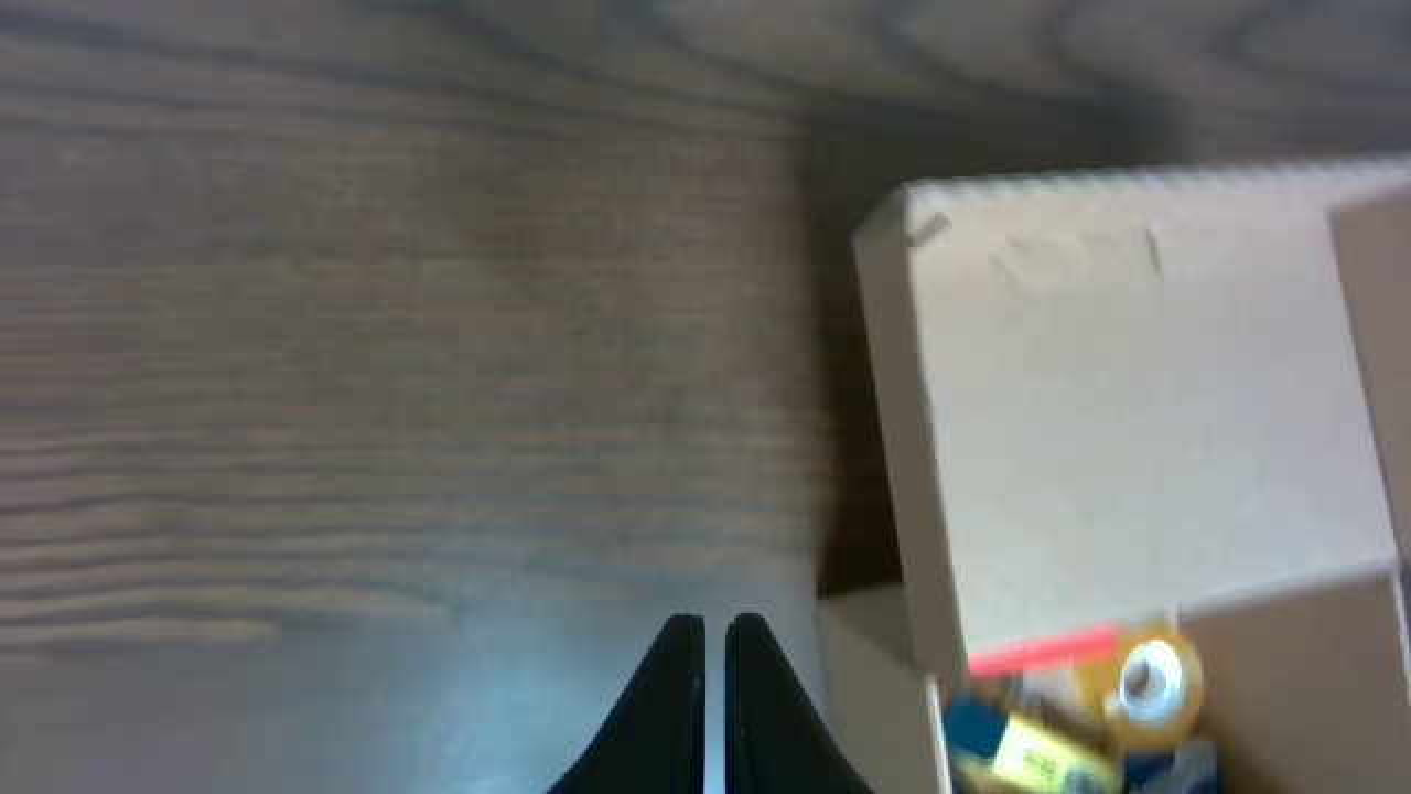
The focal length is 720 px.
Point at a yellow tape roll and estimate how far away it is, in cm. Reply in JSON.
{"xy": [1138, 684], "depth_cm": 33.7}
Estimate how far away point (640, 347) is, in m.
0.30
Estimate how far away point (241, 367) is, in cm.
27.0
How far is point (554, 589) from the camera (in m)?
0.29
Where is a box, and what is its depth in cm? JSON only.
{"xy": [1138, 323], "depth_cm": 24.4}
